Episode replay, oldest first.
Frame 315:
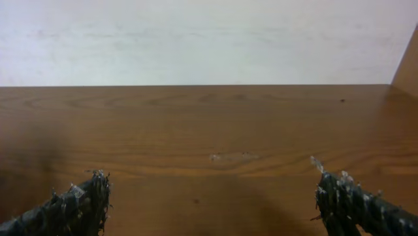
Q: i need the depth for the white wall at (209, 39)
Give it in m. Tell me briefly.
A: Estimated at 0.560 m.
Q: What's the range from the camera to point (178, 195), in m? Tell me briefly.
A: 0.295 m from the camera.
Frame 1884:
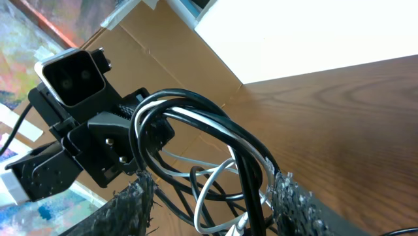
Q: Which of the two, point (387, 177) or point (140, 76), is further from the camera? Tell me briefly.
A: Farther: point (140, 76)
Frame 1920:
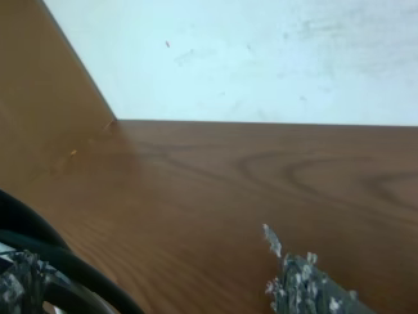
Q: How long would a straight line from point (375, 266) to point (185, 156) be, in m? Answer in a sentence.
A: It comes to 0.388 m.
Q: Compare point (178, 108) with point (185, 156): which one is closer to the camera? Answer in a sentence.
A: That would be point (185, 156).
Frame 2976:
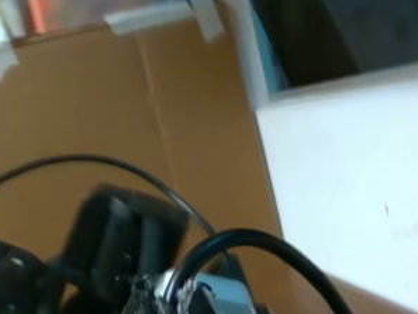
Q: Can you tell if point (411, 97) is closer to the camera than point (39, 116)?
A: Yes.
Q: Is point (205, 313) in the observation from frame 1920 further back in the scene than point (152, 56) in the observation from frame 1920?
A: No.
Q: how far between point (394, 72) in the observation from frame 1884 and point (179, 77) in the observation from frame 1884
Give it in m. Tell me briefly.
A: roughly 0.736 m
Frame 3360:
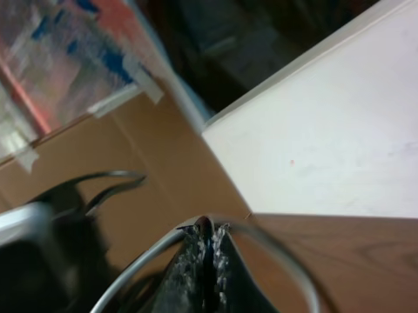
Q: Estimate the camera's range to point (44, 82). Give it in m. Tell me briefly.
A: Around 0.859 m.
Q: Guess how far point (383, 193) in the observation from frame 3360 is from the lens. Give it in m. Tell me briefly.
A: Roughly 0.564 m.
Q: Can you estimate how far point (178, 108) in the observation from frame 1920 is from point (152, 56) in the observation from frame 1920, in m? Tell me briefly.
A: About 0.120 m.
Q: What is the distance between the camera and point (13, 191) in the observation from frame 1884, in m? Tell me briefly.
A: About 0.249 m.
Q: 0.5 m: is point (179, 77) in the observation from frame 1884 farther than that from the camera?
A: Yes.
